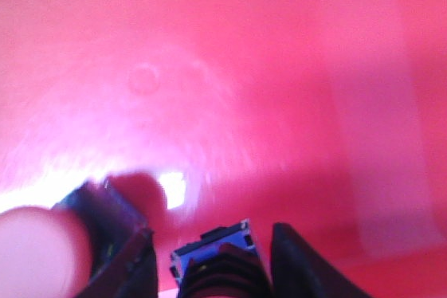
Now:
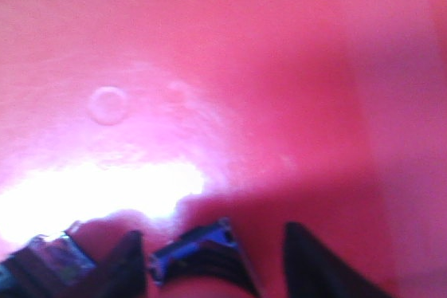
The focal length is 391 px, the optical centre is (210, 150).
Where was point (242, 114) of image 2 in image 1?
[249, 88]
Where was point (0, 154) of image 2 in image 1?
[54, 114]
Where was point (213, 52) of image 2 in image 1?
[228, 39]
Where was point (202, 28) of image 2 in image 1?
[220, 19]
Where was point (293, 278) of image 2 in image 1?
on the gripper
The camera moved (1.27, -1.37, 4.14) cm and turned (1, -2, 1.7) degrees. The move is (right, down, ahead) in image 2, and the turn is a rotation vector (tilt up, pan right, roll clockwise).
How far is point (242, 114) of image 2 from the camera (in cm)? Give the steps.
Same point in image 1: (249, 88)
Lens distortion: small
Without the rotation = (249, 88) rotated by (-1, 2, -1.7) degrees = (261, 93)
Shift in y = 93 − 114 = -21 px
Pixels from centre = 93 − 150 = -57 px
Depth = (focal length × move down − pixels from centre × move ahead) ÷ shift = (391 × (-1.37) − (-57) × 4.14) ÷ (-21) = (-535.67 − (-235.98)) ÷ (-21) = -299.69 ÷ (-21) = 14.3 cm
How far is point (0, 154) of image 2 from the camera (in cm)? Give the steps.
Same point in image 1: (54, 114)
Lens distortion: small
Without the rotation = (54, 114) rotated by (-1, 2, -1.7) degrees = (69, 126)
Shift in x = 69 − 0 = 69 px
Pixels from centre = 69 − 210 = -141 px
Depth = (focal length × move right − pixels from centre × move ahead) ÷ shift = (391 × 1.27 − (-141) × 4.14) ÷ 69 = (496.57 − (-583.74)) ÷ 69 = 1080.31 ÷ 69 = 15.7 cm
